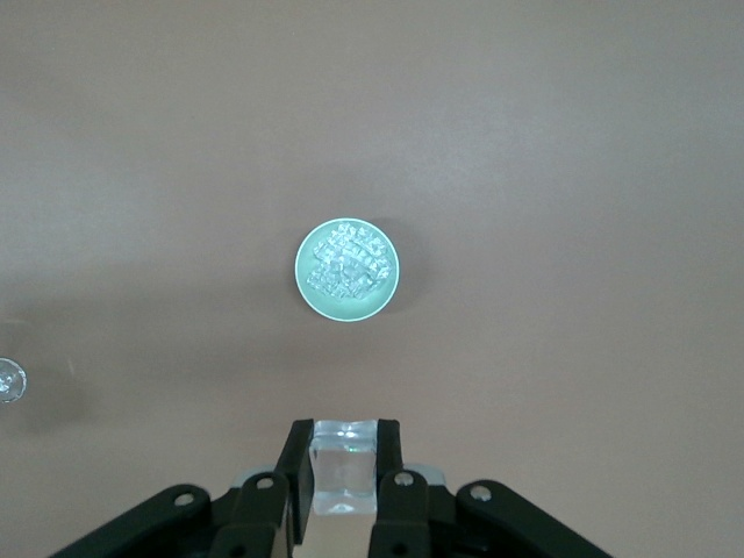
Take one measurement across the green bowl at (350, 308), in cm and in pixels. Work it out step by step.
True span ≈ 13.5 cm
Edges: (295, 270), (399, 270)
Span in pixels = 399 − 295 = 104 px
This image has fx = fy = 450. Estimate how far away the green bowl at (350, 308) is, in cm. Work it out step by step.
Depth = focal length × true span / span in pixels = 450 × 13.5 / 104 = 58.4 cm
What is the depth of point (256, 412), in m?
0.670
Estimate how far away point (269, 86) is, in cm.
59.5
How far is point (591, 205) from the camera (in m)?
0.603
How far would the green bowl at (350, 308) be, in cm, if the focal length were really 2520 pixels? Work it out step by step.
Depth = focal length × true span / span in pixels = 2520 × 13.5 / 104 = 327.1 cm
